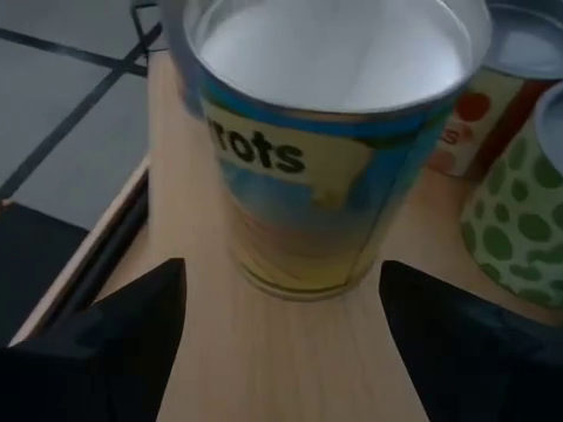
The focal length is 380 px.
Compute the depth of the green-spotted can @ (x=554, y=199) in camera coordinates. (in cm) Number only. 11.9
Estimate the camera's range to the yellow-and-blue labelled can @ (x=319, y=176). (in cm) Number only. 8.7
At what distance from the camera does the plank @ (x=221, y=353) appear (cm)? Number only. 14.0
What is the depth value of point (x=300, y=129) (cm)? Number only. 7.7
